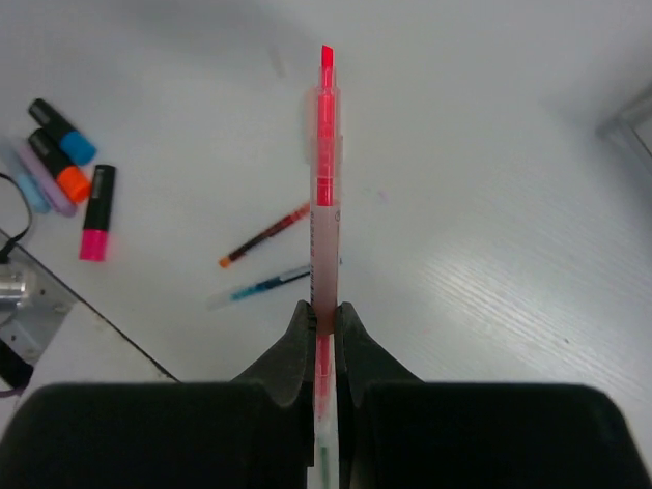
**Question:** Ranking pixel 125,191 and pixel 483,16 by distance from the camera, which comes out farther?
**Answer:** I think pixel 125,191.

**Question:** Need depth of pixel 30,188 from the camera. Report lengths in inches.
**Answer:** Its depth is about 17.7 inches.

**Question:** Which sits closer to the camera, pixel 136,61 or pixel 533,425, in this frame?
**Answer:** Pixel 533,425, I think.

